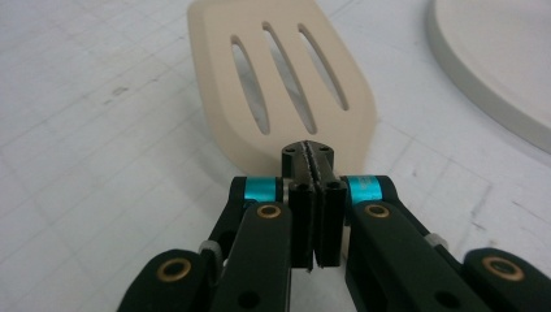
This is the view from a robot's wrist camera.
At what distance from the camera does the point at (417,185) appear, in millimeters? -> Around 129mm
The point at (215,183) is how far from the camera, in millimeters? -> Around 131mm
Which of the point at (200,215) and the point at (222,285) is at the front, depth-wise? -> The point at (222,285)
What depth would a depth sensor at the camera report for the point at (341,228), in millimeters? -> Around 76mm
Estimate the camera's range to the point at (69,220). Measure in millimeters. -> Around 122mm
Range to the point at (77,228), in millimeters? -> Around 121mm
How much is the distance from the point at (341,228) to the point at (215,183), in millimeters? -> Around 71mm
